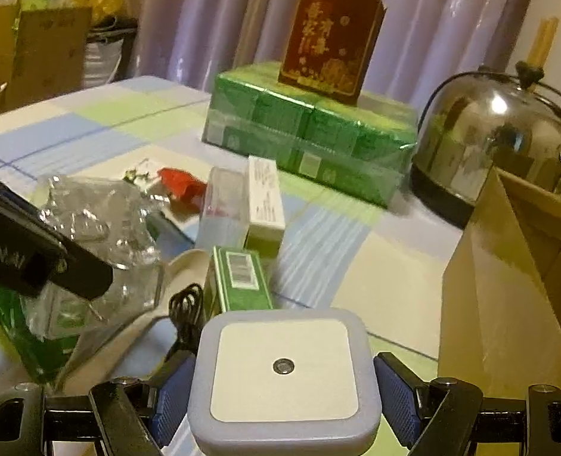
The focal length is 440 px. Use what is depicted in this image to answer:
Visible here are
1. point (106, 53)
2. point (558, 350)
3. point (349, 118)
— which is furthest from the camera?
point (106, 53)

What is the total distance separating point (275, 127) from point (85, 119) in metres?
0.256

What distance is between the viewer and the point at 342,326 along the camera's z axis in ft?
0.425

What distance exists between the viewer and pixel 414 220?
1.789ft

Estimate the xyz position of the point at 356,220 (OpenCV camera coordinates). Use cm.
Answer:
(8.5, -0.8, 49.6)

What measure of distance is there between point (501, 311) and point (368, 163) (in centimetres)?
32.7

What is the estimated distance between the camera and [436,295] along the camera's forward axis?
0.404 m

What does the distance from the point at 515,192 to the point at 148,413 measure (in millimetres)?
399

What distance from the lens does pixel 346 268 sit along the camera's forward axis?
403mm

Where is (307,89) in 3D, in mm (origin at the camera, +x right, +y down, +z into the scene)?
(35, -182, 569)

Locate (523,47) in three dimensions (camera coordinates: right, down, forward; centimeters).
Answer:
(67.7, -51.9, 104.8)

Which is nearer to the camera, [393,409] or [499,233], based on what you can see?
[393,409]

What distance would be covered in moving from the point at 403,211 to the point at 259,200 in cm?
29.6

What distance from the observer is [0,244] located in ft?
0.308

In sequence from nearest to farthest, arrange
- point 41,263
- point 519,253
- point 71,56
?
point 41,263, point 519,253, point 71,56

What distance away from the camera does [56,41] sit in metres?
1.101

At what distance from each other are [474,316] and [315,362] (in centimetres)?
19.8

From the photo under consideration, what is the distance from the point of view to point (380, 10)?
1.681ft

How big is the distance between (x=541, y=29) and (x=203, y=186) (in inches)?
37.57

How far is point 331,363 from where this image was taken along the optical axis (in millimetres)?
119

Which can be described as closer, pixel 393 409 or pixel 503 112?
pixel 393 409

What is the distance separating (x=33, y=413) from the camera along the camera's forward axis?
0.071 metres

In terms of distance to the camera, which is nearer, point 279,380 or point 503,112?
point 279,380
